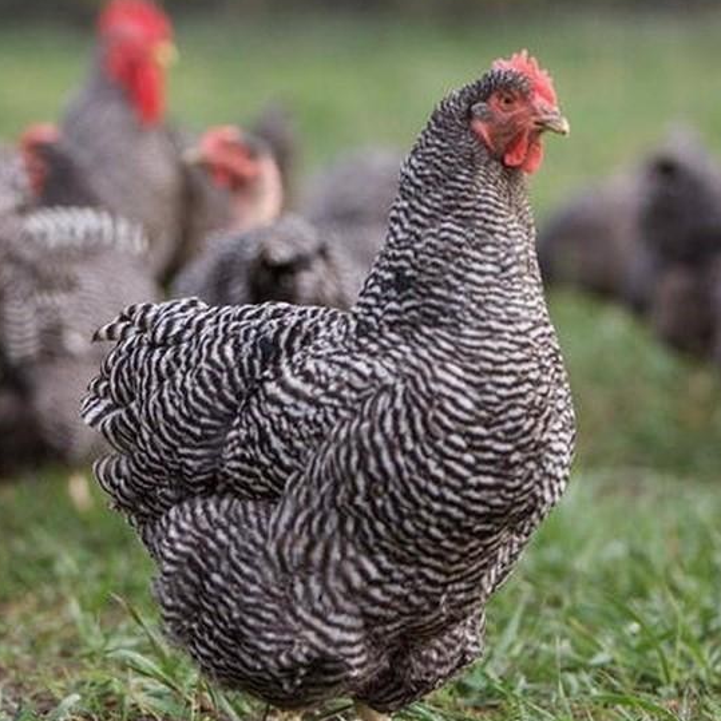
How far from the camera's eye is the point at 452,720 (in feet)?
15.1

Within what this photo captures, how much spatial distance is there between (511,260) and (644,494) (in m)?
3.91

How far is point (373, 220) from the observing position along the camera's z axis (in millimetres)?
8857

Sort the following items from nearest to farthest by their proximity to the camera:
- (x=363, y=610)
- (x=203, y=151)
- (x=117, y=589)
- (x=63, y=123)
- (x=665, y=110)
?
1. (x=363, y=610)
2. (x=117, y=589)
3. (x=203, y=151)
4. (x=63, y=123)
5. (x=665, y=110)

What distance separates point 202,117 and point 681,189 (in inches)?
356

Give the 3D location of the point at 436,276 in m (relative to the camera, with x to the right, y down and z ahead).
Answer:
(0.17, -0.19, 3.88)

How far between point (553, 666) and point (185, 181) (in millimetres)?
4933

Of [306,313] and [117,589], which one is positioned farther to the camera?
[117,589]

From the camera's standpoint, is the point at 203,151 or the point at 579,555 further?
the point at 203,151

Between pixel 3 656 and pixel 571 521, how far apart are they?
2.29 m

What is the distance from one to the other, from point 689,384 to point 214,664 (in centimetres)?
608

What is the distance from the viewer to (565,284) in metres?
11.5

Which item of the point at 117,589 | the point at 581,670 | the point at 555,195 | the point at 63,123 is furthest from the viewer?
the point at 555,195

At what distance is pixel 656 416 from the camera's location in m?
8.93

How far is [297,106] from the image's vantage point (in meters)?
18.1

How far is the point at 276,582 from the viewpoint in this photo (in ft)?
12.5

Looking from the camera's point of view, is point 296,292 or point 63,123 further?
point 63,123

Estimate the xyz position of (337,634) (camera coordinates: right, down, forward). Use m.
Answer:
(-0.05, 0.61, 3.79)

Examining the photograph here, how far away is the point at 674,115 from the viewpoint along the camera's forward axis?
59.4 feet

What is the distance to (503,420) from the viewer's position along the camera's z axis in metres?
3.71

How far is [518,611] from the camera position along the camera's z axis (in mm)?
5344

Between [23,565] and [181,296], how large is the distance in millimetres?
1168

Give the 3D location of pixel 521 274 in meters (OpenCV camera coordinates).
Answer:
(0.37, -0.20, 3.88)
